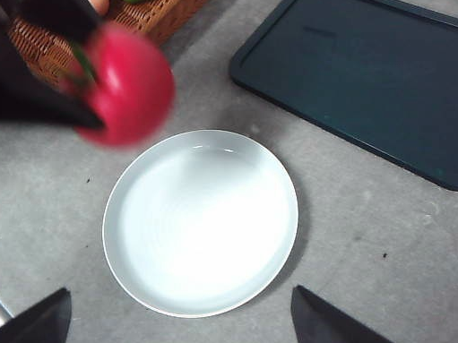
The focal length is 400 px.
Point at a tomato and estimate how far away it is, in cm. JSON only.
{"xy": [131, 96], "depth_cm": 22.0}
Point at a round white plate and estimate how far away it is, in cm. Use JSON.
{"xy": [201, 222], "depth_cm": 38.5}
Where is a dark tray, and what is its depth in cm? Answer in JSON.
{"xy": [364, 63], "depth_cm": 40.3}
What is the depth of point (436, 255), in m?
0.320
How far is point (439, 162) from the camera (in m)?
0.342
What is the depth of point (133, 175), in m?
0.416
